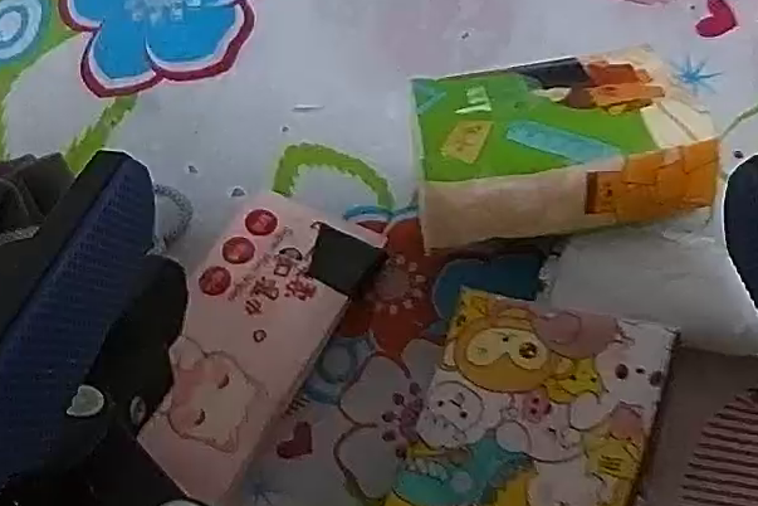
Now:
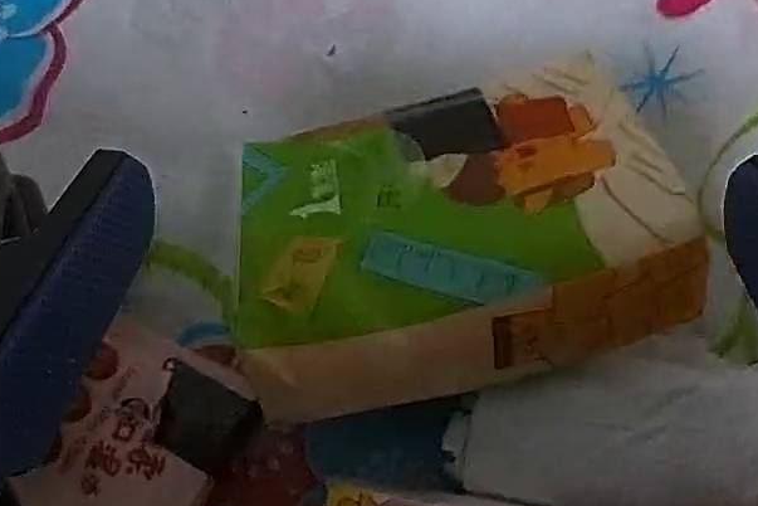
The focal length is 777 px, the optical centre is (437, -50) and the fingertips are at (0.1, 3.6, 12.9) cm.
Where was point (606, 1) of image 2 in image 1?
[661, 21]
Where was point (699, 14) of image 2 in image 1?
[725, 36]
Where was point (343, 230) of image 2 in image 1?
[494, 118]
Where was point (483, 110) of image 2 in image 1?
[579, 68]
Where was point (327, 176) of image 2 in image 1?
[479, 93]
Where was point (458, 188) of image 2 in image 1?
[566, 102]
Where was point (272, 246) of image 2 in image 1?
[445, 126]
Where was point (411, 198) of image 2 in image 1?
[535, 105]
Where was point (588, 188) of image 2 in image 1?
[649, 105]
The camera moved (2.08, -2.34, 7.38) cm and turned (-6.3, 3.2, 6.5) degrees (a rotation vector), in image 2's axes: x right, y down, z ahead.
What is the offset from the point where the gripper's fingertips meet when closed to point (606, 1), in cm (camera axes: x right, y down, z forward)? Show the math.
In image 1: (661, 21)
Lens distortion: small
Corrected for the turn = (661, 21) rotated by (6.3, -3.2, -6.5) degrees = (616, -88)
Disparity in y = -88 - 1 = -89 px
Pixels from centre = -88 - (-50) = -38 px
Depth = (focal length * move down - pixels from centre * move ahead) / disparity = (777 * (-2.34) - (-38) * 7.38) / (-89) = (-1818.18 - (-280.44)) / (-89) = -1537.74 / (-89) = 17.3 cm
Right of the camera = (x - centre x) * depth / focal length = (606 - 437) * 17.3 / 777 = 3.8 cm
Down from the camera = (y - centre y) * depth / focal length = (1 - (-50)) * 17.3 / 777 = 1.1 cm
From the fingertips = (right, down, depth) - fingertips = (3.8, 1.1, 17.3) - (0.1, 3.6, 12.9) = (3.7, -2.5, 4.4) cm
Would closing now pinch that exact spot? no
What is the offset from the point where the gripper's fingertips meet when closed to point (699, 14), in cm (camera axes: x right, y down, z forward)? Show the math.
In image 1: (725, 36)
Lens distortion: noticeable, but triangulation still works here
Corrected for the turn = (725, 36) rotated by (6.3, -3.2, -6.5) degrees = (679, -80)
Disparity in y = -80 - 14 = -94 px
Pixels from centre = -80 - (-50) = -30 px
Depth = (focal length * move down - pixels from centre * move ahead) / disparity = (777 * (-2.34) - (-30) * 7.38) / (-94) = (-1818.18 - (-221.4)) / (-94) = -1596.78 / (-94) = 17.0 cm
Right of the camera ~ 6.0 cm
Down from the camera ~ 1.5 cm
From the fingertips = (right, down, depth) - fingertips = (6.0, 1.5, 17.0) - (0.1, 3.6, 12.9) = (5.9, -2.1, 4.1) cm
Would closing now pinch that exact spot? no
